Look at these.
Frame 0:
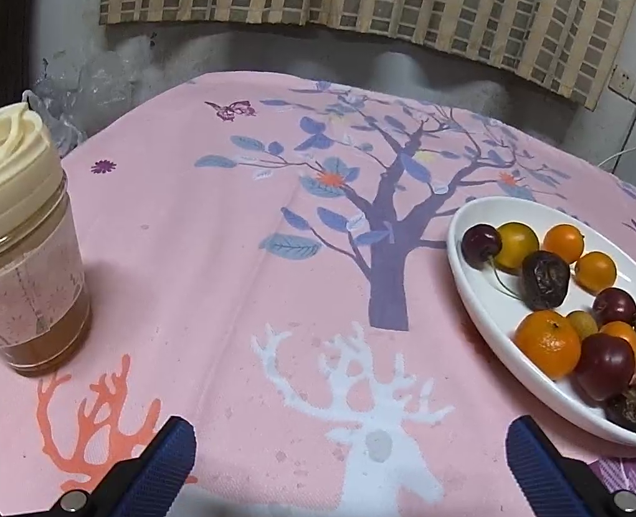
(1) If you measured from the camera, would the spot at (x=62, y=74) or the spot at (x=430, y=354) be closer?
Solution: the spot at (x=430, y=354)
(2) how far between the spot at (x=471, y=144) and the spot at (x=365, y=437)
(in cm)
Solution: about 44.9 cm
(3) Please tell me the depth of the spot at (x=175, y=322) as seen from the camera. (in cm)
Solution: about 20.1 cm
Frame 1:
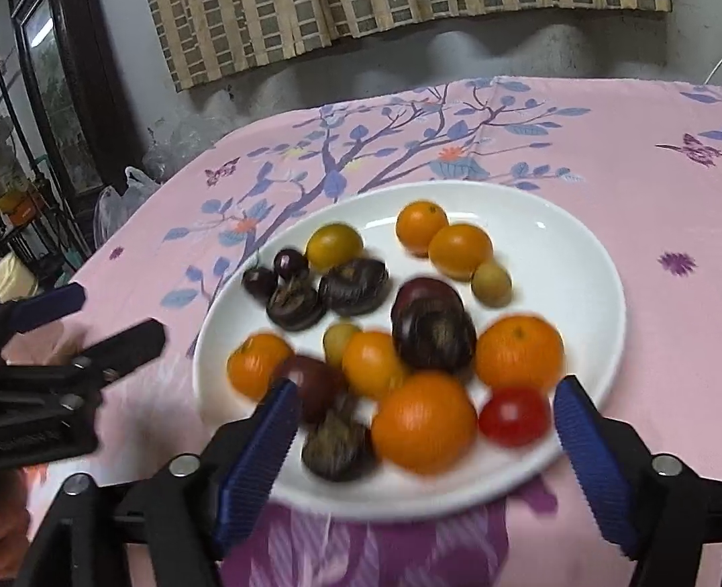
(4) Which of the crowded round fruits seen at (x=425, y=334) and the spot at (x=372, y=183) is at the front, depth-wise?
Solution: the crowded round fruits seen at (x=425, y=334)
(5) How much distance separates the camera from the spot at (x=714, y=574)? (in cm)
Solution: about 8.9 cm
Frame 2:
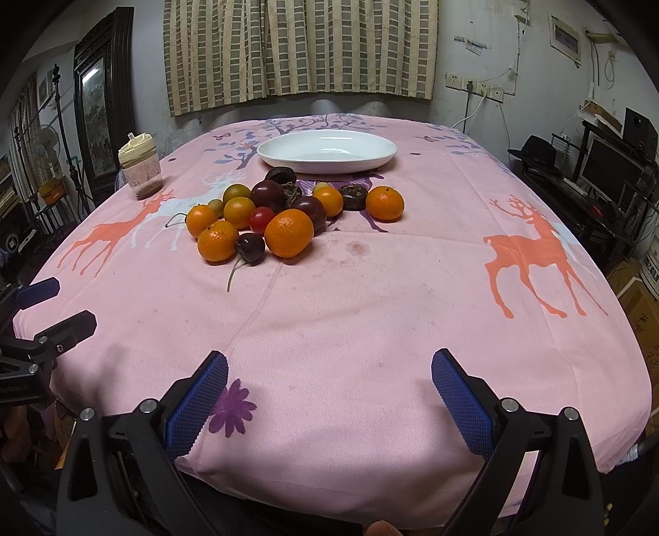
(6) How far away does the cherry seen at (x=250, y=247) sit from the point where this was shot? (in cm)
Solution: about 21.3 cm
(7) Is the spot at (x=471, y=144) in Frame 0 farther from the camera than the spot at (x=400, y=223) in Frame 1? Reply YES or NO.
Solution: YES
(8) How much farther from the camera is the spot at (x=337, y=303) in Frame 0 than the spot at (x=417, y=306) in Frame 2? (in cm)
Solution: 5.0 cm
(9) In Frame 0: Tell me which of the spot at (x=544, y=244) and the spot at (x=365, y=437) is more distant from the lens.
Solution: the spot at (x=544, y=244)
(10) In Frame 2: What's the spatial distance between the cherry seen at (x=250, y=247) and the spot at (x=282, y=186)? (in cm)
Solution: about 12.6 cm
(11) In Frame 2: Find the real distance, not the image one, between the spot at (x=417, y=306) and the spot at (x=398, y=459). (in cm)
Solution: about 11.1 cm
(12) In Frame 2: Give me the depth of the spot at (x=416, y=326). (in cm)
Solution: about 16.4 cm
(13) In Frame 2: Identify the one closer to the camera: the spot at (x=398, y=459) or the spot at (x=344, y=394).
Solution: the spot at (x=398, y=459)
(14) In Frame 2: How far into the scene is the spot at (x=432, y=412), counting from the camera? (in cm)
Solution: about 11.6 cm
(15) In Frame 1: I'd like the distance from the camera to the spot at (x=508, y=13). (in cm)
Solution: about 76.6 cm
